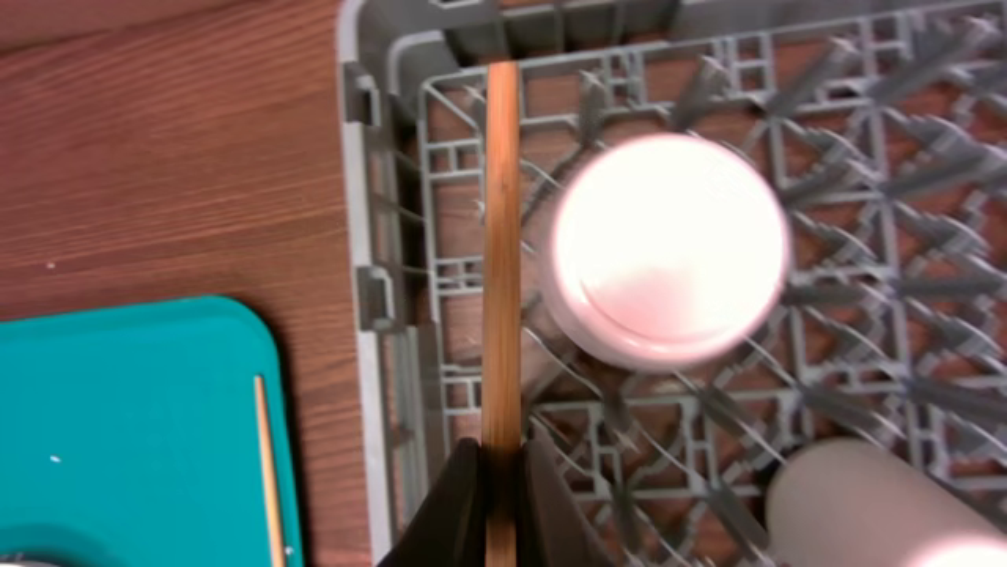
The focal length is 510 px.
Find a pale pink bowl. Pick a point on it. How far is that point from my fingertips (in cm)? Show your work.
Where the fingertips would meet: pixel (498, 469), depth ≈ 9.5 cm
Pale pink bowl: pixel (666, 254), depth ≈ 21.5 cm
Forward = object depth - fingertip depth = 21.5 - 9.5 = 12.0 cm
Right of the fingertips ≈ 7.1 cm
Down from the fingertips ≈ -4.6 cm
Total distance = √(forward² + right² + down²) = √(12.0² + 7.1² + (-4.6)²) = 14.7 cm
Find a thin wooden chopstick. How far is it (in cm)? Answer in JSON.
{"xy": [268, 470], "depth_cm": 33.0}
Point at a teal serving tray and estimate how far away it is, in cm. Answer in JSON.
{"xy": [131, 471], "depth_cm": 34.7}
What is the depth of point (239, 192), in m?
0.35
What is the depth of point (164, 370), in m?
0.35
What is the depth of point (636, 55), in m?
0.30
